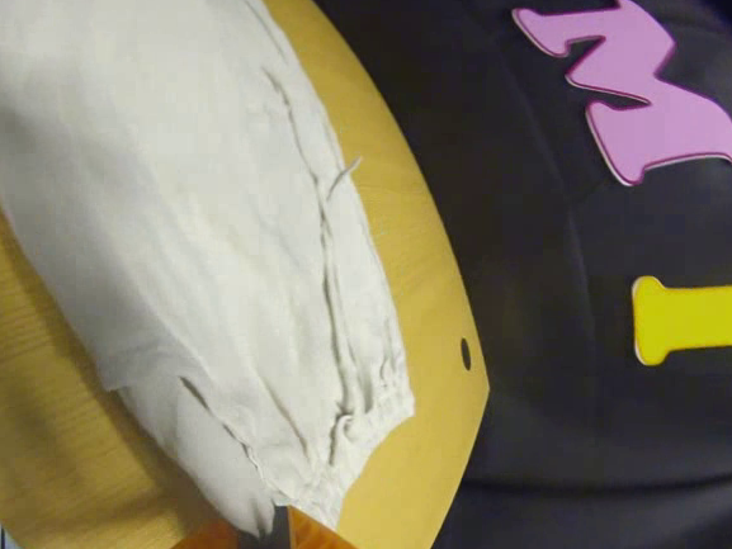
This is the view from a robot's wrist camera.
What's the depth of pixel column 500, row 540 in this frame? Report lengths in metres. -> About 0.608 m.
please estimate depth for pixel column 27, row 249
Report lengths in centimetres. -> Close to 10.5 cm.
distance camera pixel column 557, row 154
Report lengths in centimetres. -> That's 62.3 cm.
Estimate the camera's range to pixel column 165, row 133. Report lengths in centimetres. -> The depth is 17.8 cm.
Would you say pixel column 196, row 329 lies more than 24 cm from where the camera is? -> no
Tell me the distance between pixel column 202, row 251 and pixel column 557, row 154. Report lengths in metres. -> Close to 0.652 m.
